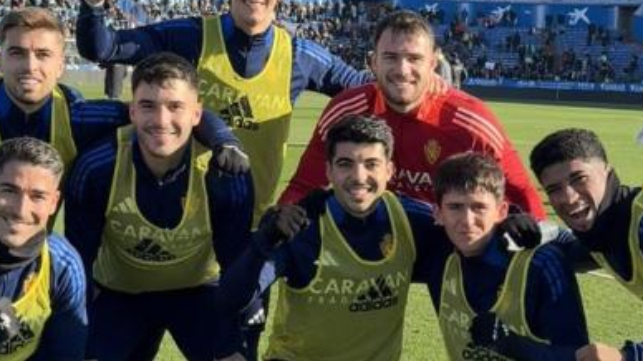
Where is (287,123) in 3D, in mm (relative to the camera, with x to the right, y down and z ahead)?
(-183, -308, 5304)

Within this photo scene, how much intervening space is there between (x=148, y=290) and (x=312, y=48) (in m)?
1.71

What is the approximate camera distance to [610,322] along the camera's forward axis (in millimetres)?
6902

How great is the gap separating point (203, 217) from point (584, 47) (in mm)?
50015

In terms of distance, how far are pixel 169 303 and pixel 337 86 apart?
5.46 ft

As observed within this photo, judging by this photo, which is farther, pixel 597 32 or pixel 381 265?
pixel 597 32

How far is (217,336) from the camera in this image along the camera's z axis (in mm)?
4288

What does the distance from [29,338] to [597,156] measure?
224 centimetres

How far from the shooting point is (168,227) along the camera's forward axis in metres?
4.30

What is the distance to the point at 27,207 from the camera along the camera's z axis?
355cm

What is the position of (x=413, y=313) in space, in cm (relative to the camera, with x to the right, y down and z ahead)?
(65, 95, 705)

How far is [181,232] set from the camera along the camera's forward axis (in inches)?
170

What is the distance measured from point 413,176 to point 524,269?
37.8 inches

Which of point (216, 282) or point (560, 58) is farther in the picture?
point (560, 58)

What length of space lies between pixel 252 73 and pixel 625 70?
4609cm

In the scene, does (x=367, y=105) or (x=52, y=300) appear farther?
(x=367, y=105)

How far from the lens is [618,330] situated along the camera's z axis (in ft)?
22.0

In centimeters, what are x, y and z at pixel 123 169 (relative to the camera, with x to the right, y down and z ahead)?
(-85, -5, 422)

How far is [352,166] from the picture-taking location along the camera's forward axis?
394cm

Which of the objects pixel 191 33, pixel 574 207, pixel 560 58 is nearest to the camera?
pixel 574 207

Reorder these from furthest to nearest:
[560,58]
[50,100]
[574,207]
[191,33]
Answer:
[560,58], [191,33], [50,100], [574,207]

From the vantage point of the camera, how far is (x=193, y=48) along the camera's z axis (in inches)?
203

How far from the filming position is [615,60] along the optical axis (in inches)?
1965
